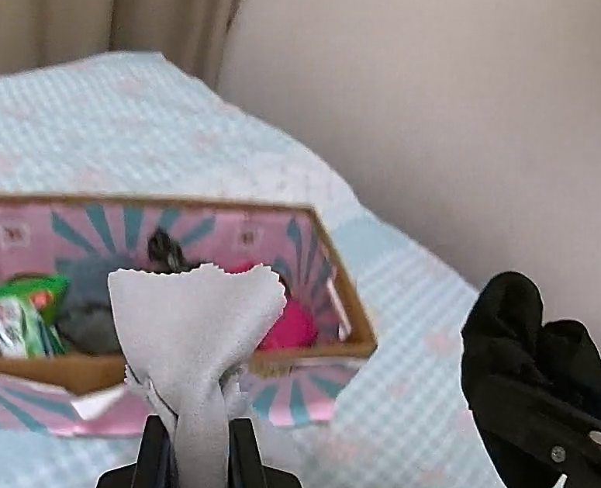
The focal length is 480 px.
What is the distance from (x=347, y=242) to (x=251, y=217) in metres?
0.20

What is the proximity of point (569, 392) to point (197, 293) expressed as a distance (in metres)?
0.13

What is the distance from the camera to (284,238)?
1.574ft

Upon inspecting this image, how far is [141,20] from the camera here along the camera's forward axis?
893mm

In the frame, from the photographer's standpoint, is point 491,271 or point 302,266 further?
point 491,271

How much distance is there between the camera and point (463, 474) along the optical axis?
1.343ft

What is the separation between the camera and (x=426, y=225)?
831mm

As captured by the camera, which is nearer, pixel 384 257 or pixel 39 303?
pixel 39 303

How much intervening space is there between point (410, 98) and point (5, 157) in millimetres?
628

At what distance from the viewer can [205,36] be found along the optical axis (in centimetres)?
96.4

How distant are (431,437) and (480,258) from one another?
42.3 cm

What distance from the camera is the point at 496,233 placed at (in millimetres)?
747

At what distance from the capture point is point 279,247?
486mm

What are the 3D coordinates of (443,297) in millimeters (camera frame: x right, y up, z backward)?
(191, -65, -614)

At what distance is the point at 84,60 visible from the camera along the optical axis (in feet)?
2.37

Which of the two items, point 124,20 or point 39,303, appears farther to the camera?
point 124,20

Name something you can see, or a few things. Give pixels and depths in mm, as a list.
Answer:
- grey cloth (199, 380): 104 mm
- pink-and-teal cardboard box (300, 396): 379 mm

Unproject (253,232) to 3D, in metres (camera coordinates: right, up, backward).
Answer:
(-0.044, 0.011, -0.460)
